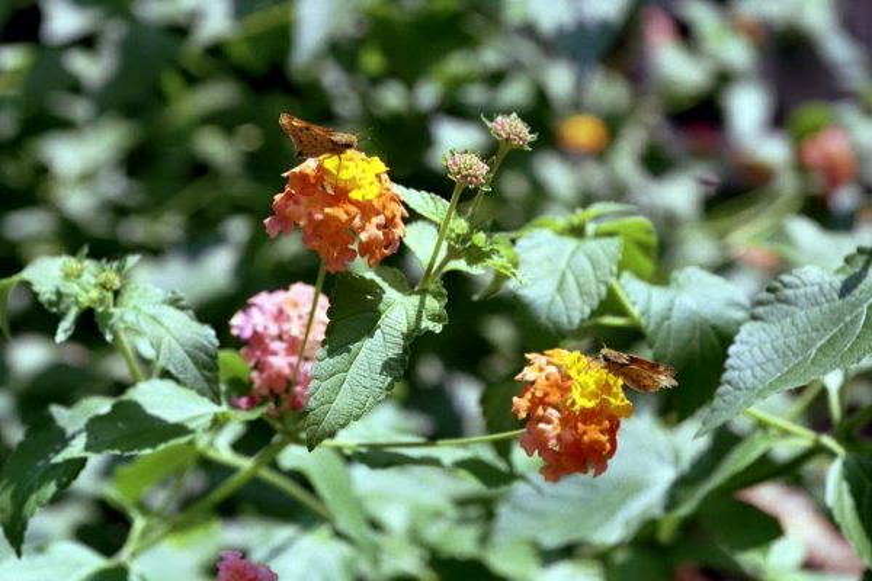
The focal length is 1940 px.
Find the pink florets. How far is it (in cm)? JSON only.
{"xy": [279, 344], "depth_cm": 45.1}
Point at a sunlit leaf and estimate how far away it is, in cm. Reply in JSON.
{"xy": [366, 346], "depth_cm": 40.5}
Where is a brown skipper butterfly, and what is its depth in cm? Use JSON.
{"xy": [638, 371], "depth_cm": 40.6}
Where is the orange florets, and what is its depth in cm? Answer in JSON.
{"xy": [340, 208], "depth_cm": 40.0}
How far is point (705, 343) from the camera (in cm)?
45.6
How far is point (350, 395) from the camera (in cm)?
39.7
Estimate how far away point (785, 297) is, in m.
0.455
